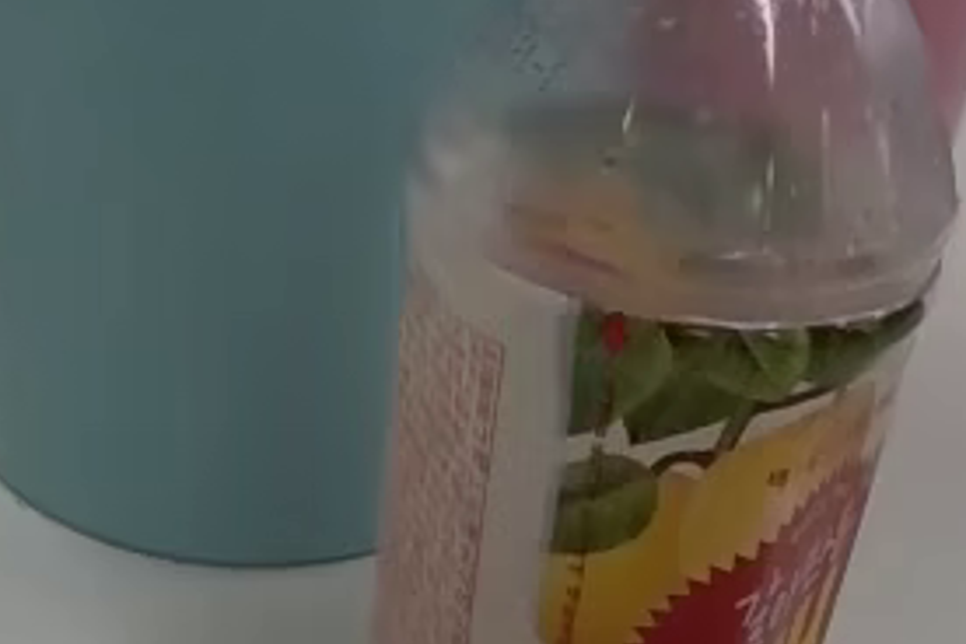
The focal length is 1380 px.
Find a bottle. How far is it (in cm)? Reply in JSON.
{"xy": [673, 257], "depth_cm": 14.8}
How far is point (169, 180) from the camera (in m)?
0.262
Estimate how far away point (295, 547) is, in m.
0.309
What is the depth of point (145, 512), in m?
0.304
